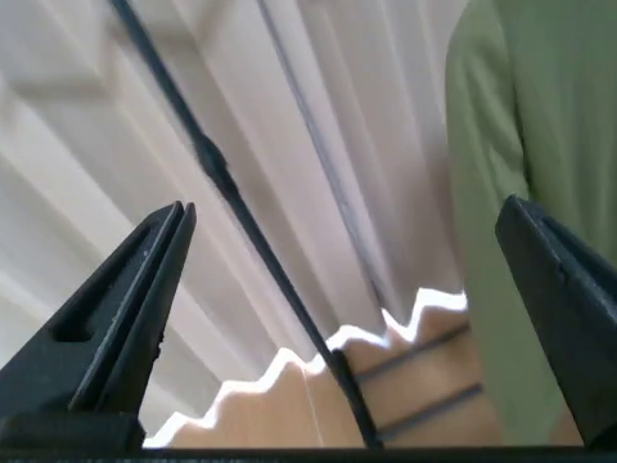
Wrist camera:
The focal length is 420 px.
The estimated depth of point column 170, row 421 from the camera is 130 cm.
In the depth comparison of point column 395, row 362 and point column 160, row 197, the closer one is point column 160, row 197.
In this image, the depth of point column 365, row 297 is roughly 110 cm.
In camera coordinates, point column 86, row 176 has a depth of 72 cm.
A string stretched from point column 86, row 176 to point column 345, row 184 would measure 47 cm.
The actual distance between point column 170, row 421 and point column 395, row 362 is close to 71 cm.
